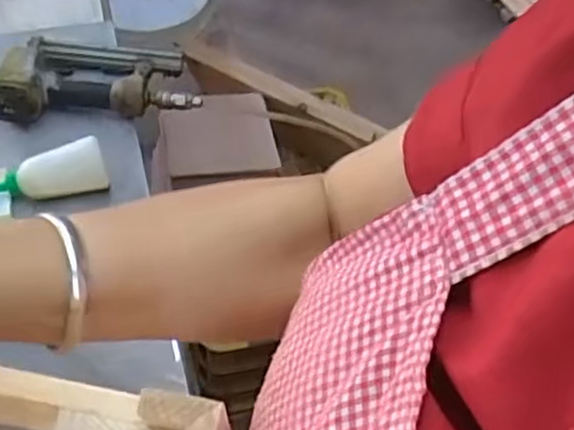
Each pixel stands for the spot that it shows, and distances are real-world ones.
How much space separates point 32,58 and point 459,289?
2.903 ft

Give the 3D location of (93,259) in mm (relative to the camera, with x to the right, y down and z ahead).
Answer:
(-87, 20, 329)

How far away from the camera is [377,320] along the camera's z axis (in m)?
0.236

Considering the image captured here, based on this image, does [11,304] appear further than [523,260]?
Yes

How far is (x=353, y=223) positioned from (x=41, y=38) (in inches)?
31.15

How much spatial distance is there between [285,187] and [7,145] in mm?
663

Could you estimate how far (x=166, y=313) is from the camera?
0.345 metres

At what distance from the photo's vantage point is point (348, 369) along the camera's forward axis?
0.238 meters

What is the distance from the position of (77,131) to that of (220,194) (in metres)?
0.614

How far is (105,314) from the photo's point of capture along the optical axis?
1.086ft

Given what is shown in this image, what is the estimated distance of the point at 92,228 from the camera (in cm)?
33.1

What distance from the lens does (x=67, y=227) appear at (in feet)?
1.066

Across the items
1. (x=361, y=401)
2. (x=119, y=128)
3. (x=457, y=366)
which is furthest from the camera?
(x=119, y=128)

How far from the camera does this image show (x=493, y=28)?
235.4 centimetres

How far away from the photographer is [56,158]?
86.3 cm

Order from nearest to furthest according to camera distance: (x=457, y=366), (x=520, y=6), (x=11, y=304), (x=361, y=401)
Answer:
(x=457, y=366)
(x=361, y=401)
(x=11, y=304)
(x=520, y=6)

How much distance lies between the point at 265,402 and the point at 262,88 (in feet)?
3.465

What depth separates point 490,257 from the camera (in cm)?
21.7

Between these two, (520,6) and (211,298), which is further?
(520,6)

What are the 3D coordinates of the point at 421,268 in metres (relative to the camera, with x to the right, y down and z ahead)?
(0.043, 0.017, 0.232)

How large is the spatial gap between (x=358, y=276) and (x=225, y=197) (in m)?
0.124

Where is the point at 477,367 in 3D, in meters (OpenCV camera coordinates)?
(0.053, 0.042, 0.200)

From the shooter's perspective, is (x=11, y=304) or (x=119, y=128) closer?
(x=11, y=304)
